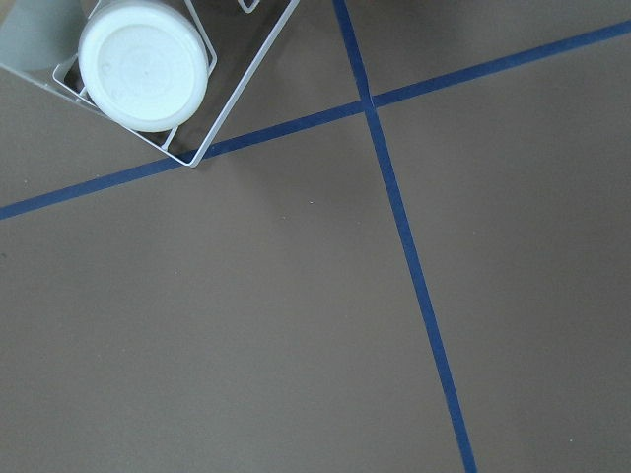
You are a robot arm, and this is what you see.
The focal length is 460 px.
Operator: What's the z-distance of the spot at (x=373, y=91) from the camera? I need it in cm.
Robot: Approximately 37.7 centimetres.
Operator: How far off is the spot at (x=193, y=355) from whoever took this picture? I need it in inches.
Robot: Around 15.5 inches.
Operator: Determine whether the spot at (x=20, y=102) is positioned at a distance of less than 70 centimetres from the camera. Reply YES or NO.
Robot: YES.
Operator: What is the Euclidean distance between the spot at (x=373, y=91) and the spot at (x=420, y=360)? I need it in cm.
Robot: Best guess: 22.9 centimetres.
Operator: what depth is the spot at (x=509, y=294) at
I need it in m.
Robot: Depth: 0.386 metres.
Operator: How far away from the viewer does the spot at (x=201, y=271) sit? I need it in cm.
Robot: About 38.9 centimetres.
